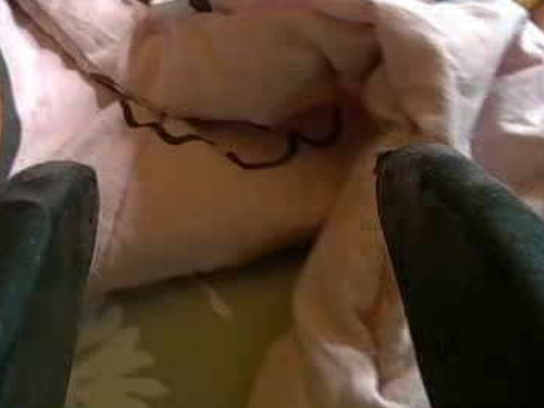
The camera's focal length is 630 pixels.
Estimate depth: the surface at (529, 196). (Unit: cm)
24.1 cm

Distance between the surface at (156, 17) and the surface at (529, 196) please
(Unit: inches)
7.3 in

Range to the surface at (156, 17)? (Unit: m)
0.297 m

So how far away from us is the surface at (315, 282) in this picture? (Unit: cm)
23.0 cm

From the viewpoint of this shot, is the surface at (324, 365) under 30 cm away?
yes

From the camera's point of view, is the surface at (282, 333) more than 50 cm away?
no

